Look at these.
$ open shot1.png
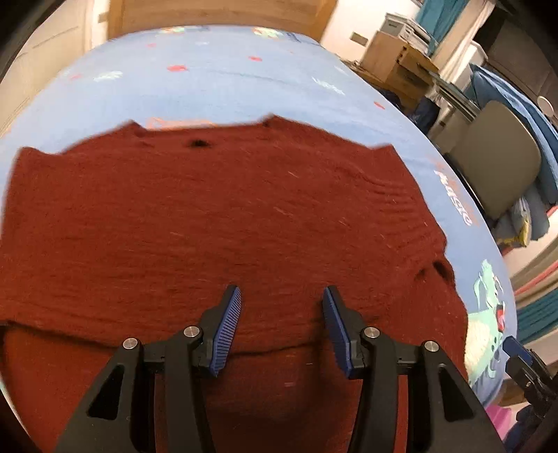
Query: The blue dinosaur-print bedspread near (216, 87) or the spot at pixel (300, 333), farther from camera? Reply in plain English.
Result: The blue dinosaur-print bedspread near (216, 87) is the farther one.
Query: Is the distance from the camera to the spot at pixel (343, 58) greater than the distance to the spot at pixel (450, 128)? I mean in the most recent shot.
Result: Yes
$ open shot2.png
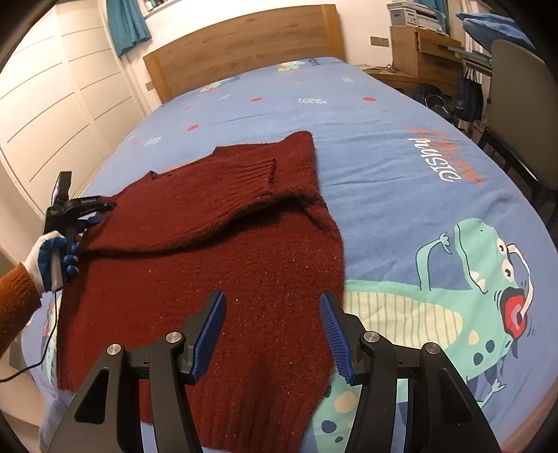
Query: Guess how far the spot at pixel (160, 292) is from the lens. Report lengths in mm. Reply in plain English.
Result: The spot at pixel (160, 292) sits about 217 millimetres away.
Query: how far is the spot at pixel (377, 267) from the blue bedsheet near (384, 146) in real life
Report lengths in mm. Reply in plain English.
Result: I get 252 millimetres.
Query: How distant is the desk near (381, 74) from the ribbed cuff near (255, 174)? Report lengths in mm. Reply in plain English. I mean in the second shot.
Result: approx 1464 millimetres
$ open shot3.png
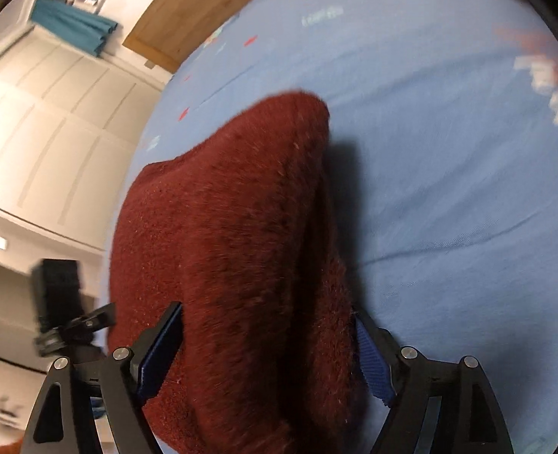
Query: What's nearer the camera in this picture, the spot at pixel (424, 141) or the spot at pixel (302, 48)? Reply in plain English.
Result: Going with the spot at pixel (424, 141).
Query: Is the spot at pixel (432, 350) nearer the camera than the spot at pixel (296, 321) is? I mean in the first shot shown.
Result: Yes
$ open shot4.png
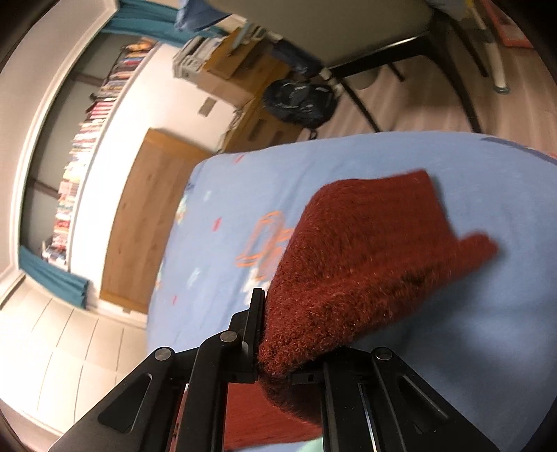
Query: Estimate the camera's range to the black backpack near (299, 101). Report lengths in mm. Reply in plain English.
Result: Its depth is about 1132 millimetres.
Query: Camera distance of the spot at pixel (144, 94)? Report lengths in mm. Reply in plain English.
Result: Looks like 1179 millimetres.
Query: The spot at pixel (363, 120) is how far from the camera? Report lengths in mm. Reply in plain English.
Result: Its depth is about 919 millimetres.
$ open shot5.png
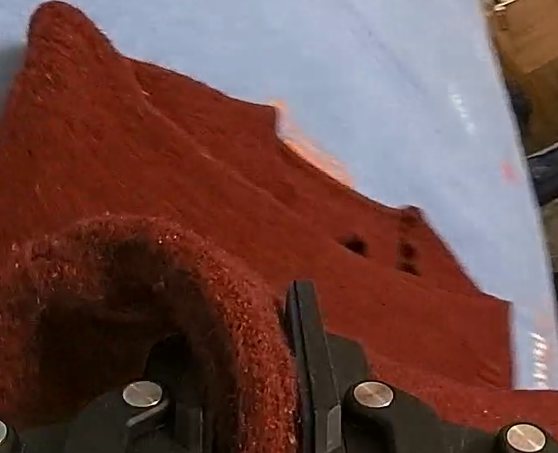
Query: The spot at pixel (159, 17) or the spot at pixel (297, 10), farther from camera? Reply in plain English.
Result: It's the spot at pixel (297, 10).
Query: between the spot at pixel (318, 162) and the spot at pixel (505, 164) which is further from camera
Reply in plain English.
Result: The spot at pixel (505, 164), by depth.
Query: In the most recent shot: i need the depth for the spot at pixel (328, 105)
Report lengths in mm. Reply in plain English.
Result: 539 millimetres.
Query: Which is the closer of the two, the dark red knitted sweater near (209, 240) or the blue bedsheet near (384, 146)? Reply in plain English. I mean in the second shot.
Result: That would be the dark red knitted sweater.
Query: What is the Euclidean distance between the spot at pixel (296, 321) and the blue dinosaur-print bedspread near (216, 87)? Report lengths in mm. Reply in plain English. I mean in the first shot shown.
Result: I get 482 millimetres.
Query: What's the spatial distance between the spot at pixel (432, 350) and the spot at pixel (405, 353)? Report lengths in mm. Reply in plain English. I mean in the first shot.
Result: They're about 12 millimetres apart.
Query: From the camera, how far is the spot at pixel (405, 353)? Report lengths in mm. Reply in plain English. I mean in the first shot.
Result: 66 millimetres from the camera.
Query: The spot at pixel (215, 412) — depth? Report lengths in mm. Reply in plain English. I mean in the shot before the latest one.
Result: 40 millimetres or so.
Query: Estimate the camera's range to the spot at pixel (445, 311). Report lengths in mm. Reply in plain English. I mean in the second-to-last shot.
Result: About 95 millimetres from the camera.
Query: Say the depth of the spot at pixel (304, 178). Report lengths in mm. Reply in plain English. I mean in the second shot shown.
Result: About 255 millimetres from the camera.
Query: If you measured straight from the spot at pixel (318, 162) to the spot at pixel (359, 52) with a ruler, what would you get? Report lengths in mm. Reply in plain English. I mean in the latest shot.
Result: About 220 millimetres.
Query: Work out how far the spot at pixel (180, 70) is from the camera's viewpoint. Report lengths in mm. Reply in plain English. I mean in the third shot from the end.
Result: Looks like 1329 millimetres.
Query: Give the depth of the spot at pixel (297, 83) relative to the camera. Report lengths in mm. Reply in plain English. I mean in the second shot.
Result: I'd say 725 millimetres.
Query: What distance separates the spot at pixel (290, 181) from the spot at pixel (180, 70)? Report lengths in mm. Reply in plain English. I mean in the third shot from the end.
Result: Looks like 1810 millimetres.
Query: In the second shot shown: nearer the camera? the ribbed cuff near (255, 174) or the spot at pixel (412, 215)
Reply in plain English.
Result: The nearer one is the spot at pixel (412, 215).
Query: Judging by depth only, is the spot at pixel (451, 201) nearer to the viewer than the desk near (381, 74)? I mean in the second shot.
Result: Yes
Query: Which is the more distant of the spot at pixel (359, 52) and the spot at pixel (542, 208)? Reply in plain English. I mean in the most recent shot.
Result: That would be the spot at pixel (542, 208).
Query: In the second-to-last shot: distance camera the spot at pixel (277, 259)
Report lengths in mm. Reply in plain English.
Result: 264 millimetres from the camera.
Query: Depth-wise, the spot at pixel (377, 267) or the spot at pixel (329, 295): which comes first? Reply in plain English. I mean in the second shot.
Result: The spot at pixel (329, 295) sits closer.
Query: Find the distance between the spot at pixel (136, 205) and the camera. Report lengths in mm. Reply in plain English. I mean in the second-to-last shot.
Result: Estimated at 1425 millimetres.
